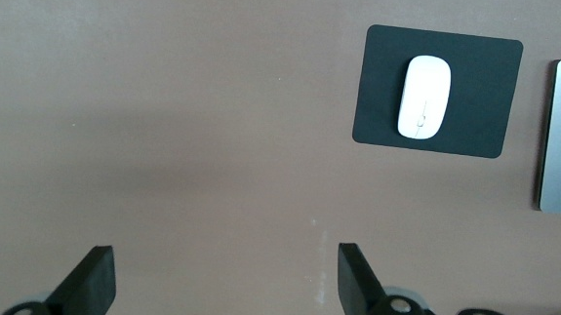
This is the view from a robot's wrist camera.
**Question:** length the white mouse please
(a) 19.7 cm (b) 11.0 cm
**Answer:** b

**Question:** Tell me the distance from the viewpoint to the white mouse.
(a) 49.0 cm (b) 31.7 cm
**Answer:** a

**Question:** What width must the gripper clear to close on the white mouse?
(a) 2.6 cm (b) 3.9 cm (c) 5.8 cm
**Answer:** c

